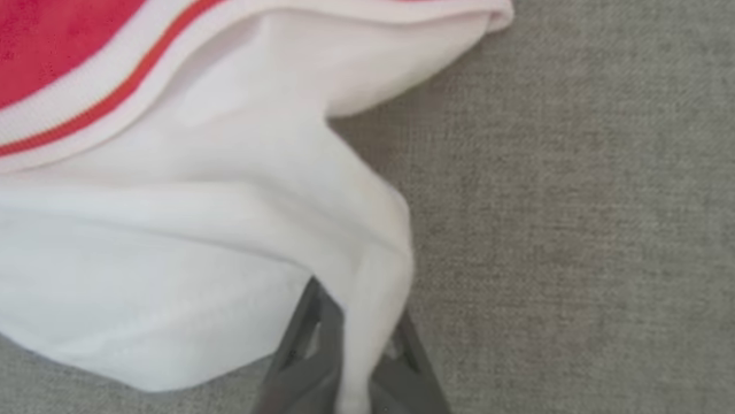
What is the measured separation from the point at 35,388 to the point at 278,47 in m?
0.088

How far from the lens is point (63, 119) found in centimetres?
11.2

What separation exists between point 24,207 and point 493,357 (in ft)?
0.316

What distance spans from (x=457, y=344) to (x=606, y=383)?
28 mm

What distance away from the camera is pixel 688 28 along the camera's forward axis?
0.355ft

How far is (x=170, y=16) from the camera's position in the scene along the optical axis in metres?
0.107

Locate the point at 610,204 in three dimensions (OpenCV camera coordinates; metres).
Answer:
(0.045, 0.000, 0.105)

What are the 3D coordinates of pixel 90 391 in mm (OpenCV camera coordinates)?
(-58, 39, 116)

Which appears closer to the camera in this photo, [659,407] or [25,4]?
[659,407]

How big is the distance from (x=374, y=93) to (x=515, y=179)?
0.031m

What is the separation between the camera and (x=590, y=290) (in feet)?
0.342

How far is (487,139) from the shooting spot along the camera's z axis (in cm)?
11.0

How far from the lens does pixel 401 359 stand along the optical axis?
0.082 meters

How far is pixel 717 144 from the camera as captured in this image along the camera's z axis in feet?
0.342

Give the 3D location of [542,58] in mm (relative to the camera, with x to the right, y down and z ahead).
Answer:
(34, -29, 111)

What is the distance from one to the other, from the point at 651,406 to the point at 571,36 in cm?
7.1

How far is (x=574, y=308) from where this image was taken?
104 millimetres

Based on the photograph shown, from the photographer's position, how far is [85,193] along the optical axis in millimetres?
109

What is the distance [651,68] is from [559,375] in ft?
0.199
